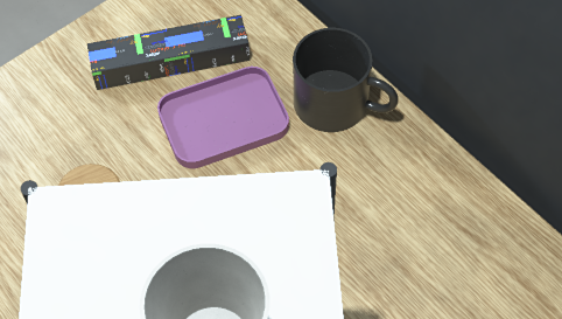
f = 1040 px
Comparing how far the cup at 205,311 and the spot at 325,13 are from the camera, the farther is the spot at 325,13.
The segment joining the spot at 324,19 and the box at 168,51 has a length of 22.1 cm.
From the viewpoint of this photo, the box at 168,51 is 120.5 cm away.
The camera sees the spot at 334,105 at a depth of 114.1 cm.
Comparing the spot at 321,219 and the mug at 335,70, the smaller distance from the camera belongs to the spot at 321,219.
